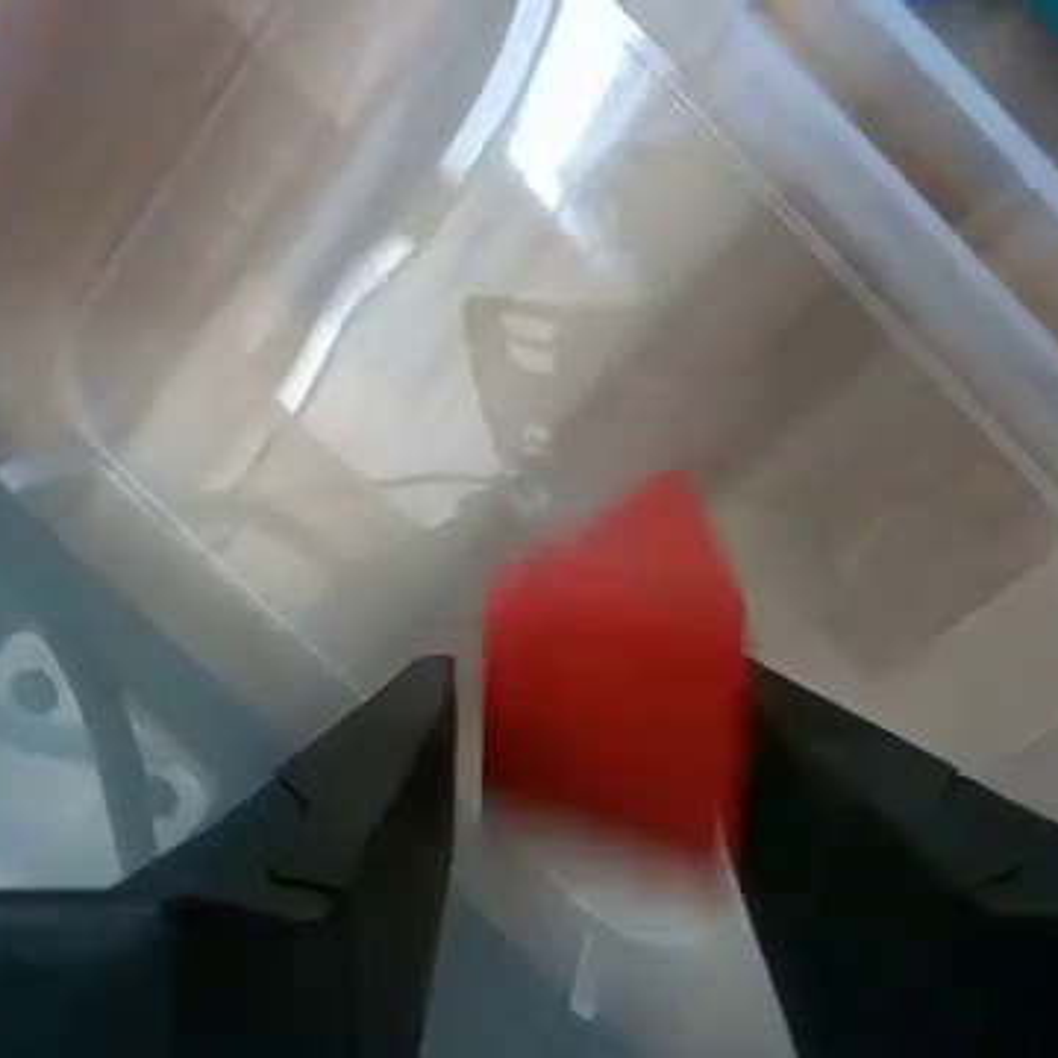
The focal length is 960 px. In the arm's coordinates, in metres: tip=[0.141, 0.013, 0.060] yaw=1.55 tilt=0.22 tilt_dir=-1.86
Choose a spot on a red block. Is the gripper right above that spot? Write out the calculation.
Red block: at (615, 674)
Where the gripper would land: (578, 703)
Gap right in the image ≈ 0.006 m
Gap up in the image ≈ 0.011 m
Image right, in the arm's axes = (cos(yaw), sin(yaw)) = (cos(1.55), sin(1.55)) = (0.021, 1.000)
Image up, in the arm's axes = (-sin(yaw), cos(yaw)) = (-1.000, 0.021)
Move = gap right * image right + gap up * image up = 0.006 * (0.021, 1.000) + 0.011 * (-1.000, 0.021) = (-0.011, 0.006) m
Target = tip + move = (0.141, 0.013) + (-0.011, 0.006) = (0.130, 0.019) m
Distance to move = sqrt((-0.011)^2 + 0.006^2) = 0.013 m
Lined up (within 0.02 m)? 0.013 < 0.02, so yes
